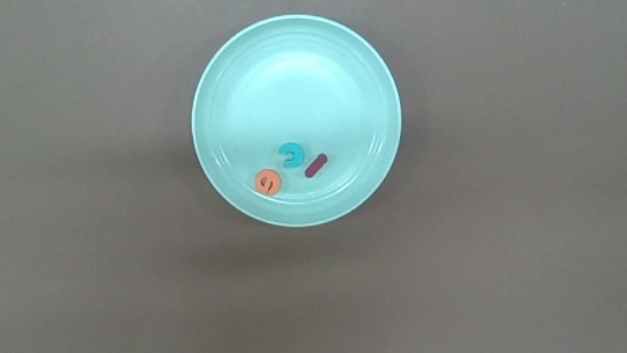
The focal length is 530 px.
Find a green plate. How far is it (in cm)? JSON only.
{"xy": [296, 81], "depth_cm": 49.9}
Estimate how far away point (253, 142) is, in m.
0.516
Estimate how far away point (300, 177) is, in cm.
52.9
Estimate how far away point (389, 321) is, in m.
0.602
